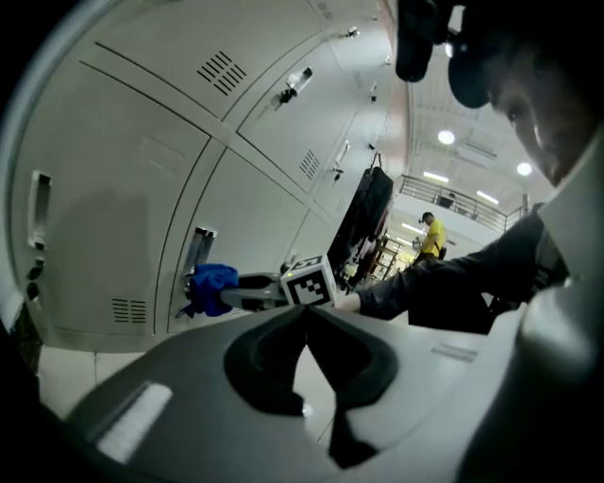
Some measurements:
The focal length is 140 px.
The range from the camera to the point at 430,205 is 359.4 cm.
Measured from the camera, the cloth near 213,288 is 19.8 cm away.
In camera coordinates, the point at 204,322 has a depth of 29.2 cm.
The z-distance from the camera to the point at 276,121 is 24.1 cm.
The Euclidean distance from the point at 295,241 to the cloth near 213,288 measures 29.7 cm.
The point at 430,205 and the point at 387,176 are 386.9 cm apart.
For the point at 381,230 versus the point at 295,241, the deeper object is the point at 381,230.
